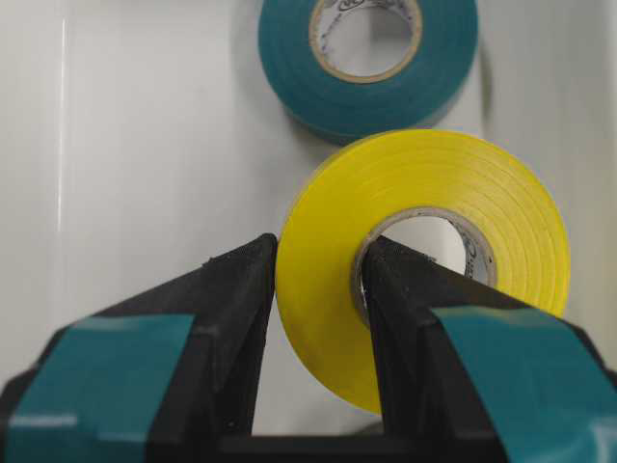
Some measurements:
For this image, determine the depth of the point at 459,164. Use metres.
0.131 metres, roughly.
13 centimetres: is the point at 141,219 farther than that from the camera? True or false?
true
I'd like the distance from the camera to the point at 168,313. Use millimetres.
101 millimetres, roughly.
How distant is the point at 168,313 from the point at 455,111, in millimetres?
I get 143 millimetres.
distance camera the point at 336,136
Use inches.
Approximately 7.8 inches.
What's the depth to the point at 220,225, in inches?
8.7 inches or so.
